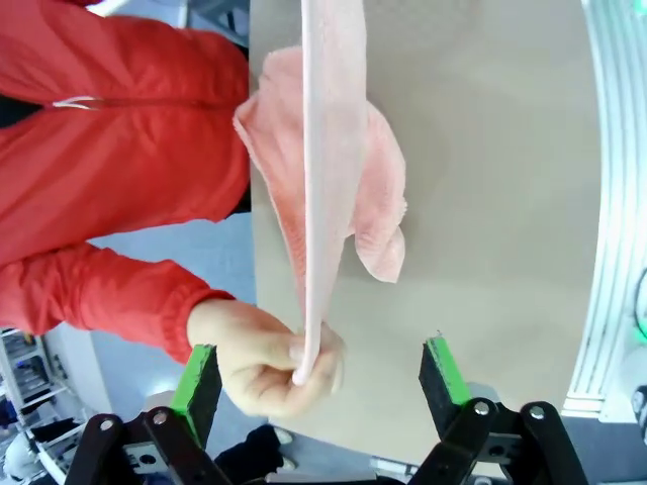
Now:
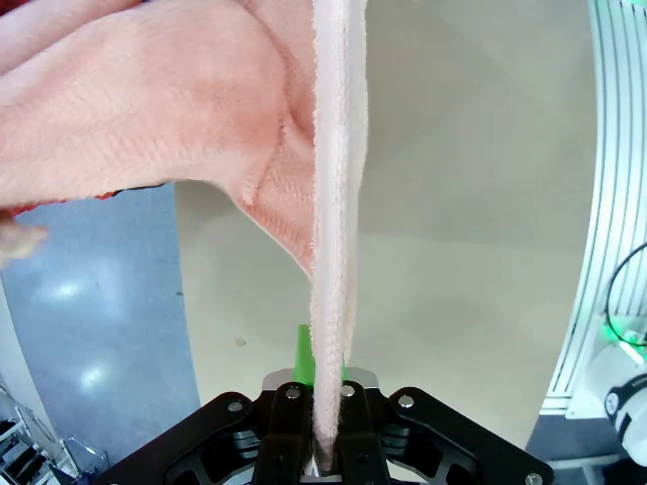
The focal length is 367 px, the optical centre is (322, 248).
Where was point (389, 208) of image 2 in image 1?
[424, 214]
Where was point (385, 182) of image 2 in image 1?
[420, 192]
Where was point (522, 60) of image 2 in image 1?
[529, 82]
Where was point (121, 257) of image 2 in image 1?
[200, 270]
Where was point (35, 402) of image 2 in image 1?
[104, 407]
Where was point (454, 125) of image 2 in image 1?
[474, 142]
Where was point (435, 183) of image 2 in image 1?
[460, 191]
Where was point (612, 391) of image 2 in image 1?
[638, 390]
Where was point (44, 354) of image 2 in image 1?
[118, 359]
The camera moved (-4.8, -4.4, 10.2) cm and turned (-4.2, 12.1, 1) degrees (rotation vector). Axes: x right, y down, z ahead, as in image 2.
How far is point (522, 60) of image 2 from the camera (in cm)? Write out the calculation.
Match in image 1: (529, 82)
Lens distortion: too large to triangulate
Depth ≈ 36.8 cm
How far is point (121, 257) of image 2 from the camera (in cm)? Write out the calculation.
Match in image 1: (200, 270)
Lens distortion: too large to triangulate
Depth ≈ 173.2 cm
